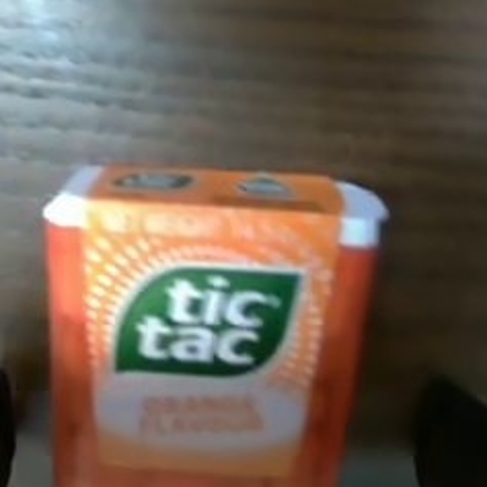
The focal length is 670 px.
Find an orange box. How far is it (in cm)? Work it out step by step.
Position in the image: (210, 261)
Edges: (52, 352), (358, 352)
Span in pixels = 358 − 52 = 306 px
True span ≈ 3.5 cm
Distance from the camera = focal length × true span ÷ span in pixels = 670 × 3.5 ÷ 306 = 7.7 cm
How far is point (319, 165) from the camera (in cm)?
8.7
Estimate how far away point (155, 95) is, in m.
0.084
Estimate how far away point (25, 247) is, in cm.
9.0
